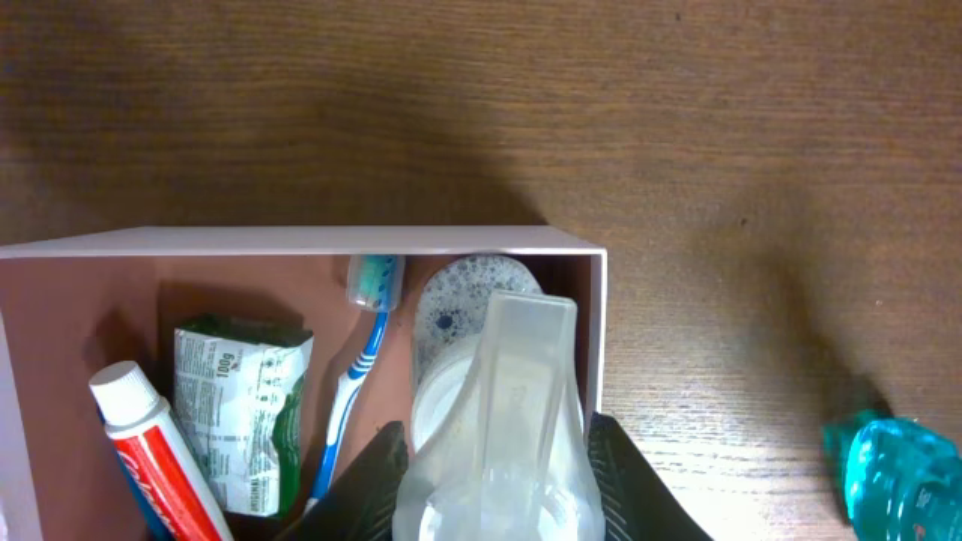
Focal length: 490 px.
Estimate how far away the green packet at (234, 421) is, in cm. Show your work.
Actual size ≈ 8.6 cm
Endpoints: (226, 510), (245, 320)
Apparent size = √((245 - 226)² + (510 - 320)²) = 191 px
Depth = focal length × actual size / apparent size = 490 × 8.6 / 191 = 22.1 cm
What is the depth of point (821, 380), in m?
0.257
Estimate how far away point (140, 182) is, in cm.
22.7
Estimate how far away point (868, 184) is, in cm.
24.0
